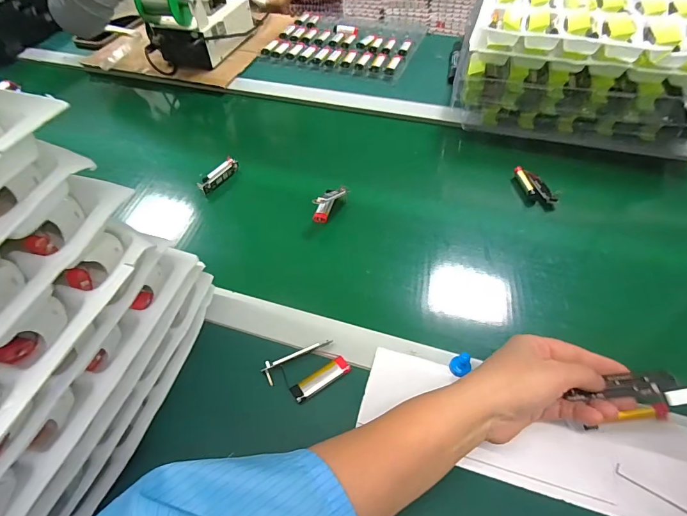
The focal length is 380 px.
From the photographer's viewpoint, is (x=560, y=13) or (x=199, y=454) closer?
(x=199, y=454)

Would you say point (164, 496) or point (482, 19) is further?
point (482, 19)

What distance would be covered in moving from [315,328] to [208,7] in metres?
0.697

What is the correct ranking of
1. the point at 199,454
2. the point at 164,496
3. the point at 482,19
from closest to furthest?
the point at 164,496, the point at 199,454, the point at 482,19

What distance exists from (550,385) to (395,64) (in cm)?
63.2

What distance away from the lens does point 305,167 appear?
1.447 m

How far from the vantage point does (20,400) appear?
18.0 cm

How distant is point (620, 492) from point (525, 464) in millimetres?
67

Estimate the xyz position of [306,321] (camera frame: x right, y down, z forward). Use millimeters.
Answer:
(-38, 65, 377)

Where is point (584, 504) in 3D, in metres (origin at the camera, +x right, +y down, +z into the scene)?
(0.179, 0.184, 0.280)

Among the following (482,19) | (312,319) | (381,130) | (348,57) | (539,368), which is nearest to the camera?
(539,368)

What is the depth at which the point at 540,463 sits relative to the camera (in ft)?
0.973

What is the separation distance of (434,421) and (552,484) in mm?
128

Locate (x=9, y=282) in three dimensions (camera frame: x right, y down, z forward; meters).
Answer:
(-0.172, 0.013, 0.191)

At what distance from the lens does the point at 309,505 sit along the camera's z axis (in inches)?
8.74

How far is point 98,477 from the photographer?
0.266 meters

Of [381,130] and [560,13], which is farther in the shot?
[381,130]

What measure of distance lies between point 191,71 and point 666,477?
871mm

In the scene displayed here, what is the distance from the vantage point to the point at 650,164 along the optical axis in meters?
0.587

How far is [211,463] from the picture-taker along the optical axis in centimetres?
23.2

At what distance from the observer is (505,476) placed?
0.956ft

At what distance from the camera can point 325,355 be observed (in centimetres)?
35.5

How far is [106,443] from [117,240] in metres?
0.148
